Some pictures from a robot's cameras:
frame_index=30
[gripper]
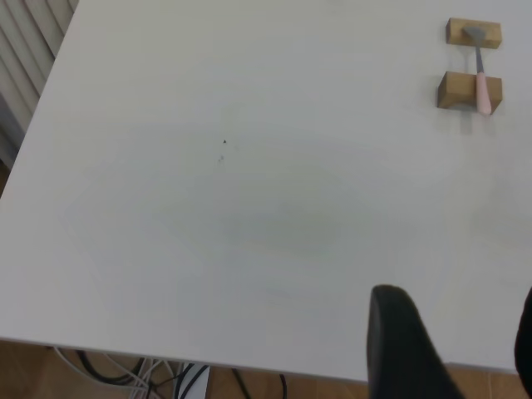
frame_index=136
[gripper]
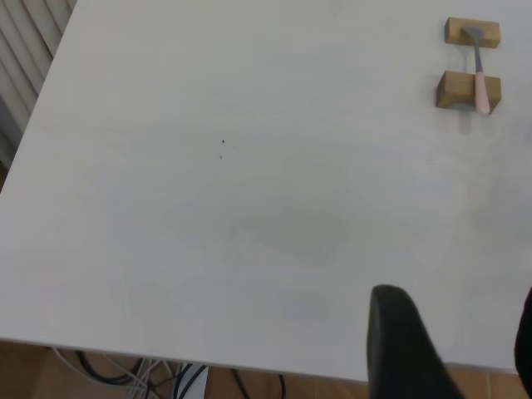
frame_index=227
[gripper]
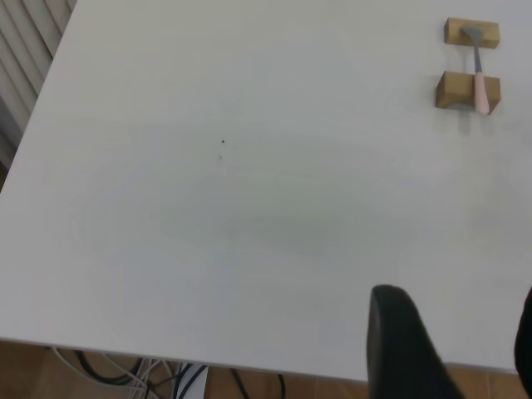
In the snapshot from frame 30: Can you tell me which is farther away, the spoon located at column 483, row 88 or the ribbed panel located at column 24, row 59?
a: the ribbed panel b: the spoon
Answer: a
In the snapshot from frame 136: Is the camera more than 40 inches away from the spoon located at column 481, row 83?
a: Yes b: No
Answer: b
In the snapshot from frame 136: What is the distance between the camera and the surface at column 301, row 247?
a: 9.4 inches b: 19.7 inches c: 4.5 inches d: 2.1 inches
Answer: b
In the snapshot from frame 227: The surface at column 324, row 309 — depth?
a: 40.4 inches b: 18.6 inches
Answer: b
